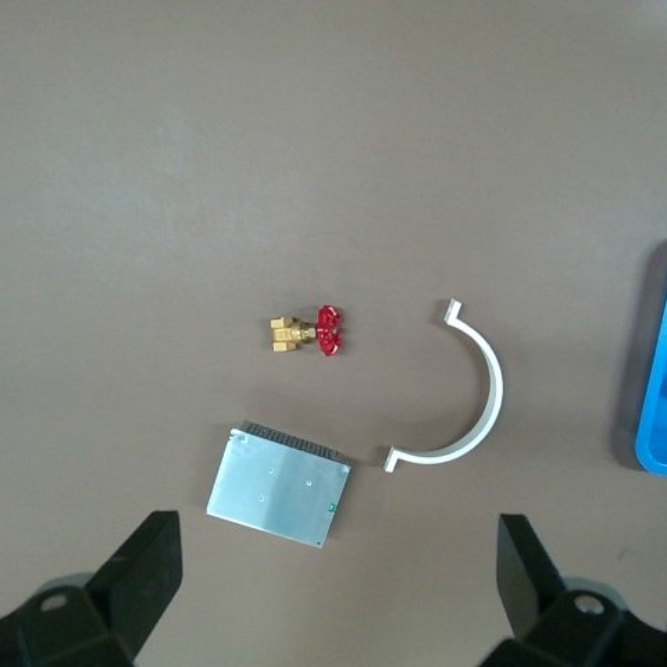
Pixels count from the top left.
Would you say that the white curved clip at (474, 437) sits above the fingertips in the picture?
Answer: Yes.
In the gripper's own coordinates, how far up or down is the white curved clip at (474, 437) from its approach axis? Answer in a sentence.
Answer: The gripper's vertical error to the white curved clip at (474, 437), expressed in its own frame, is 8.0 centimeters down.
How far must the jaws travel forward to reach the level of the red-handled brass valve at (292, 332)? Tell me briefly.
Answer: 39.8 centimeters or so.
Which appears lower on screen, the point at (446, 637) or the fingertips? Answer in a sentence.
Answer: The point at (446, 637) is lower in the image.
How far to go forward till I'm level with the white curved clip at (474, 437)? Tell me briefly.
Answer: Looks like 41.4 centimeters.
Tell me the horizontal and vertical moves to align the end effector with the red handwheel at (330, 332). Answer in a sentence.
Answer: It needs 3.3 centimeters to the left and 3.6 centimeters up.
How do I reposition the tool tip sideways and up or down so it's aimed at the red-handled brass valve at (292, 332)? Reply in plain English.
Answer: Needs 7.3 centimeters to the left and 3.4 centimeters up to point at the red-handled brass valve at (292, 332).
